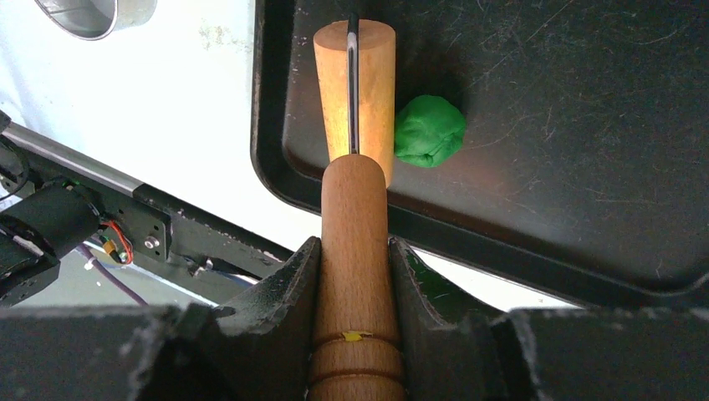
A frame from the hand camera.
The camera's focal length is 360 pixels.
farther object (the point at (313,316) | the point at (54,256))	The point at (54,256)
range to the point at (189,131)	30 centimeters
depth gap the point at (507,201) vs the point at (337,255)	13 centimeters
which farther the point at (207,237) vs the point at (542,161)	The point at (207,237)
direct distance the point at (542,161)–the point at (54,256)	42 centimeters
